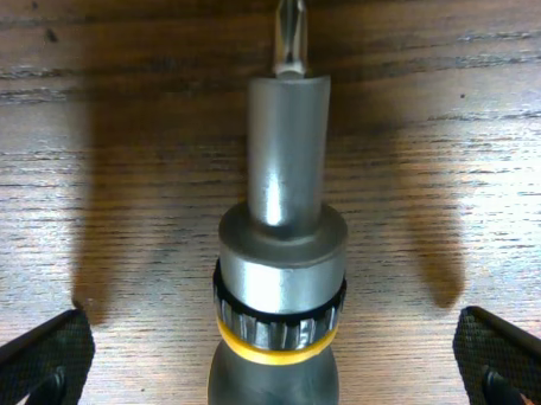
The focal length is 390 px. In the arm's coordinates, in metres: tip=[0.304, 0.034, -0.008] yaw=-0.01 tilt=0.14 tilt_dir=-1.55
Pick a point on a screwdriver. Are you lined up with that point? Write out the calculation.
Screwdriver: pixel (281, 216)
Spot straight below the gripper: (272, 312)
Gap right in the picture ~ 0.002 m
Gap up in the picture ~ 0.045 m
Picture right, in the arm's axes = (cos(yaw), sin(yaw)) = (cos(-0.01), sin(-0.01)) = (1.000, -0.010)
Picture up, in the arm's axes = (-sin(yaw), cos(yaw)) = (0.010, 1.000)
Move = gap right * picture right + gap up * picture up = 0.002 * (1.000, -0.010) + 0.045 * (0.010, 1.000) = (0.002, 0.045) m
New position = tip + move = (0.304, 0.034) + (0.002, 0.045) = (0.306, 0.079) m
Length of the move = sqrt(0.002**2 + 0.045**2) = 0.045 m
Lined up (within 0.02 m)? 0.045 >= 0.02, so no
